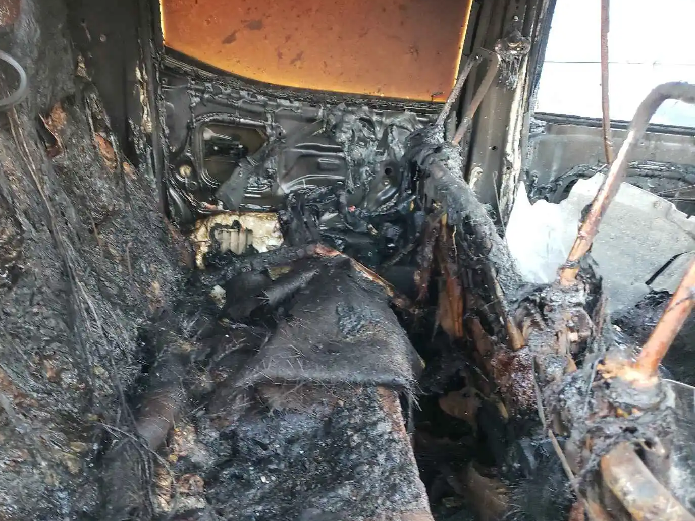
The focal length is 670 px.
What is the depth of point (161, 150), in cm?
150.4
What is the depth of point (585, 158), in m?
1.898
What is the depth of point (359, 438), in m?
0.996
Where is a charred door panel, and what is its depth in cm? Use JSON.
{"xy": [290, 161], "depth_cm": 158.4}
